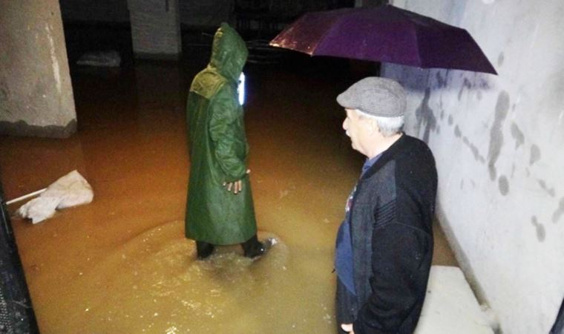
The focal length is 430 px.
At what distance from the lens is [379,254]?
1.53 m

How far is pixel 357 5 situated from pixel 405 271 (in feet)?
34.5

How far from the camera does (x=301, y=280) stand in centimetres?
335

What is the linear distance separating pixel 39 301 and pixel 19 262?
1.45 m

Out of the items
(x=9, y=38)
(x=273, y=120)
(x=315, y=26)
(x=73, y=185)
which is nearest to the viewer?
(x=315, y=26)

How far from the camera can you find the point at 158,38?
10.8 metres

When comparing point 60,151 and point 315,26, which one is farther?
point 60,151

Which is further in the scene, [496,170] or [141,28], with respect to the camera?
[141,28]

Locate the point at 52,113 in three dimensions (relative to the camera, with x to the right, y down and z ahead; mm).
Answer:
(-3158, -740, 5855)

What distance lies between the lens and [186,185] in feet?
15.6

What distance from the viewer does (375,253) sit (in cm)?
154

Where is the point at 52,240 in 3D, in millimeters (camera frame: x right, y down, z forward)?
(-2016, 648, 3738)

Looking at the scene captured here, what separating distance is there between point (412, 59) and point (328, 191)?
2727mm

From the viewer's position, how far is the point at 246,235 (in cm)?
324

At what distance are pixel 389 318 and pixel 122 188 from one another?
378 cm

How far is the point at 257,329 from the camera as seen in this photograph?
2.88 meters

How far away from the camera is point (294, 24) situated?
9.40ft

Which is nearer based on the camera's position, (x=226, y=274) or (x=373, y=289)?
(x=373, y=289)

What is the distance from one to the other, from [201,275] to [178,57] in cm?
875

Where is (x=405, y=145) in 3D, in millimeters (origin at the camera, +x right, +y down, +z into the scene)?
(467, -83, 1610)

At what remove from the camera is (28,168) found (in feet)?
16.5

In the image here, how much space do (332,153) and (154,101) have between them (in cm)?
373

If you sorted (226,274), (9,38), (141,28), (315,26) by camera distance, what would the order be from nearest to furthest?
1. (315,26)
2. (226,274)
3. (9,38)
4. (141,28)
